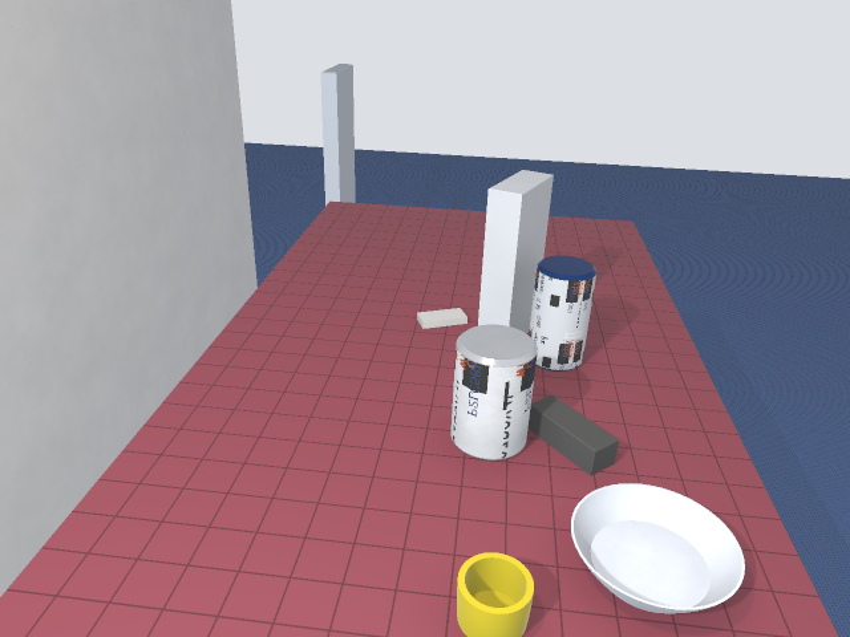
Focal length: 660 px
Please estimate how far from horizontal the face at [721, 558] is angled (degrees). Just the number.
54
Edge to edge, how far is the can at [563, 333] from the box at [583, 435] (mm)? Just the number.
91
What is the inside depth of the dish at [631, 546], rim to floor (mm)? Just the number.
24
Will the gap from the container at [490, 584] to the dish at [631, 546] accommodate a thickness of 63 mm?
no
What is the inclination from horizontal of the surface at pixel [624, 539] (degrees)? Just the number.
0
